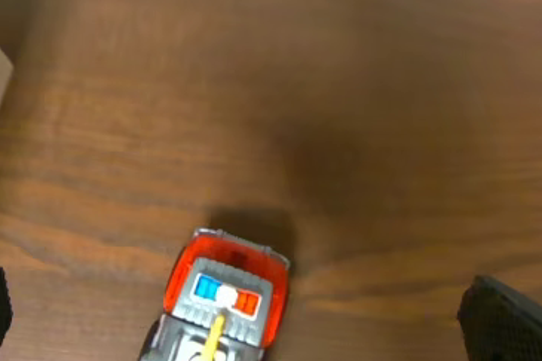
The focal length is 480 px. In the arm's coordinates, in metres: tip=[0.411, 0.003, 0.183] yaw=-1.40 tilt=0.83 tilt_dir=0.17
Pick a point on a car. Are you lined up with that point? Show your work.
Car: at (229, 274)
Going straight down, the gripper lands at: (228, 323)
Gap right in the image ≈ 0.001 m
Gap up in the image ≈ 0.021 m
Image right, in the arm's axes = (cos(yaw), sin(yaw)) = (cos(-1.40), sin(-1.40)) = (0.170, -0.985)
Image up, in the arm's axes = (-sin(yaw), cos(yaw)) = (0.985, 0.170)
Move = gap right × image right + gap up × image up = 0.001 × (0.170, -0.985) + 0.021 × (0.985, 0.170) = (0.021, 0.003) m
New position = tip + move = (0.411, 0.003) + (0.021, 0.003) = (0.432, 0.006) m
Length of the move = √(0.021² + 0.003²) = 0.021 m
Lined up (within 0.02 m)? 0.021 ≥ 0.02, so no
